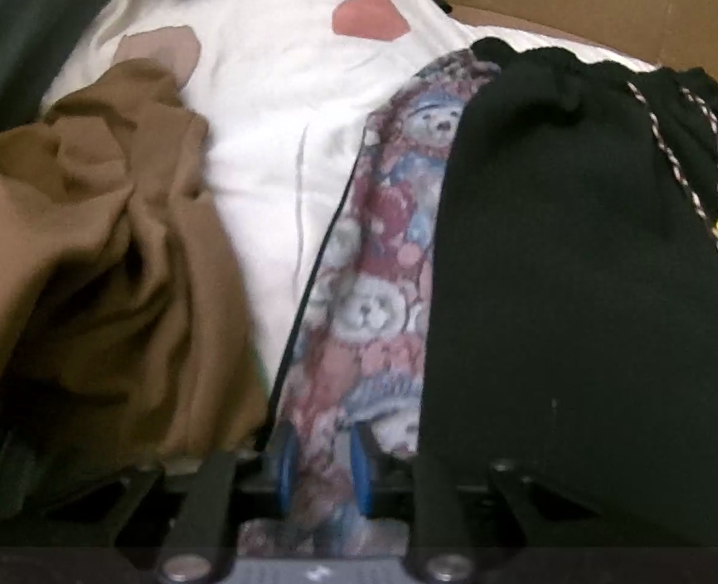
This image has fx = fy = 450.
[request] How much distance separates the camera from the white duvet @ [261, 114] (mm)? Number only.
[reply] 261
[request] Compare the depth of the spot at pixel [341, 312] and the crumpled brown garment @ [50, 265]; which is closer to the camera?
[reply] crumpled brown garment @ [50, 265]
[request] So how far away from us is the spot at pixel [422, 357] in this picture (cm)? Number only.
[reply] 17.9
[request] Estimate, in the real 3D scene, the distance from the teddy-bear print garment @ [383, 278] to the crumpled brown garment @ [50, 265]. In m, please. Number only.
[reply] 0.139
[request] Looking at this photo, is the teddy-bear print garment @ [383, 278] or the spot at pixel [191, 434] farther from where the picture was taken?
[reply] teddy-bear print garment @ [383, 278]
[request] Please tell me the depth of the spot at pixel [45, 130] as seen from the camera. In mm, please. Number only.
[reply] 211
